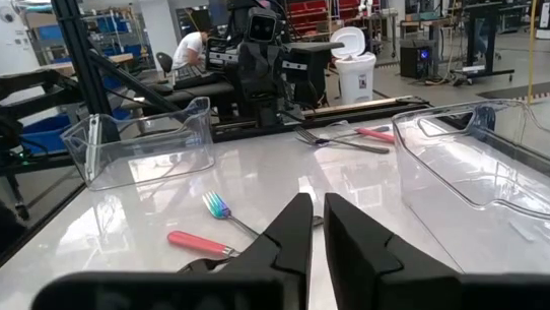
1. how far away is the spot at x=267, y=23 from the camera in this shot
Its depth is about 57.4 cm.
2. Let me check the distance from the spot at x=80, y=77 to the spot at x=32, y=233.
roughly 34.5 cm
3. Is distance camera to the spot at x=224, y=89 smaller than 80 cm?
No
